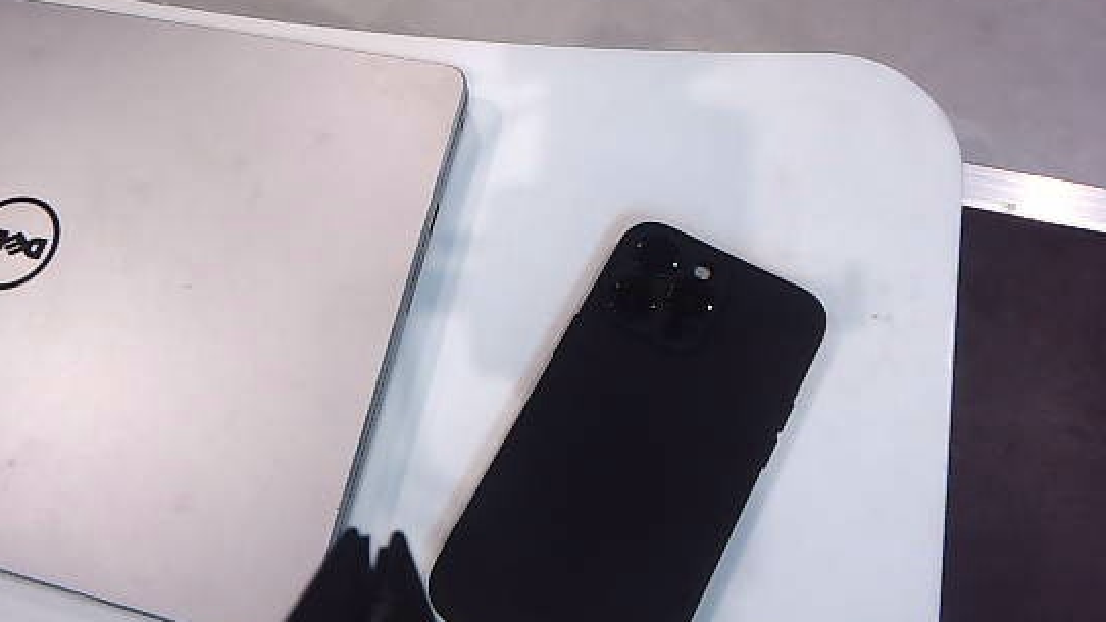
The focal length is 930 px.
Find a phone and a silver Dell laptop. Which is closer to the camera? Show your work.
Phone: pixel (572, 569), depth ≈ 30.8 cm
Silver Dell laptop: pixel (115, 245), depth ≈ 36.8 cm
Comparison: 30.8 < 36.8
Closer: phone
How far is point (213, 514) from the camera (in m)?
0.318
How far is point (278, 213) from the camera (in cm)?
36.7
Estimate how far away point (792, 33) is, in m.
1.211
